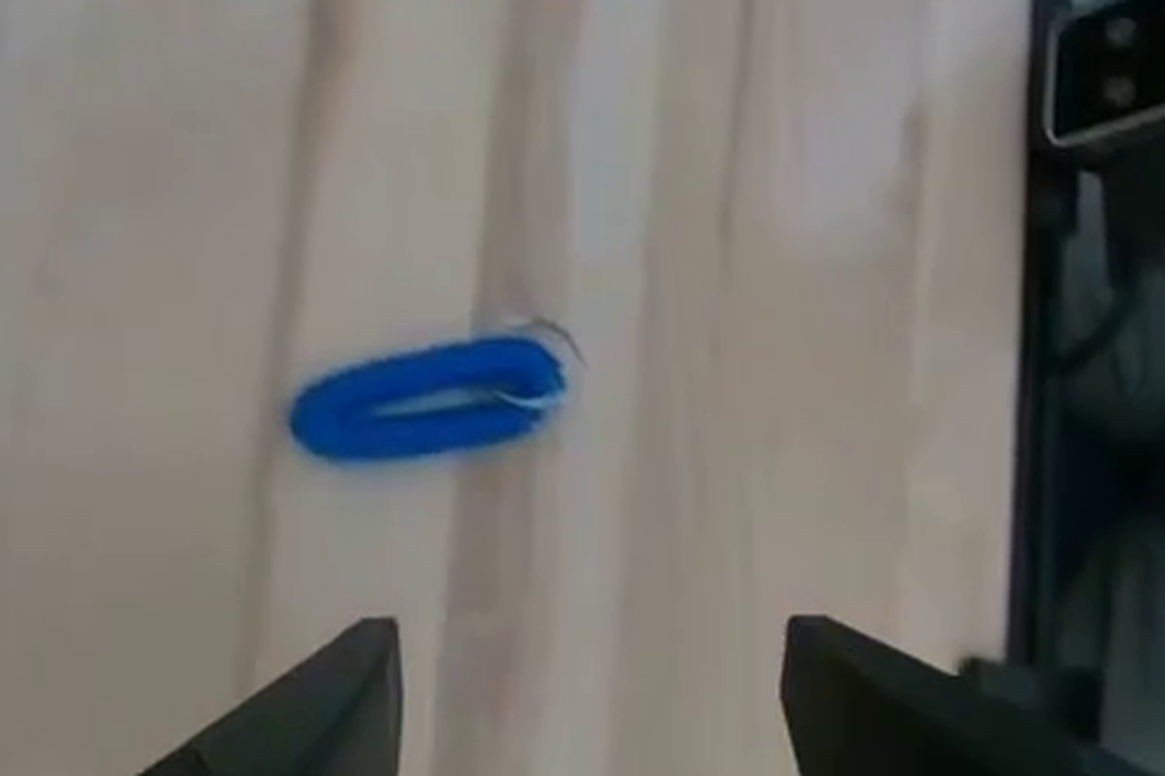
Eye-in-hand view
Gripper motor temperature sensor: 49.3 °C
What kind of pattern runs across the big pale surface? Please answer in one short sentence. It has lengthwise streaks of lighter and darker brown.
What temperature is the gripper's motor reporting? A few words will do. 49.3 °C
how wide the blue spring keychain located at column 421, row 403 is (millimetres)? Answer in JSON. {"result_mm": 23}
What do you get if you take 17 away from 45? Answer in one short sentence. Taking 17 away from 45 leaves 28.
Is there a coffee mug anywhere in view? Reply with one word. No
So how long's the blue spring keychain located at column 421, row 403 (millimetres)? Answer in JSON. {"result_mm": 65}
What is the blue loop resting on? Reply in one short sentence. The blue loop is resting on a pale wooden surface.
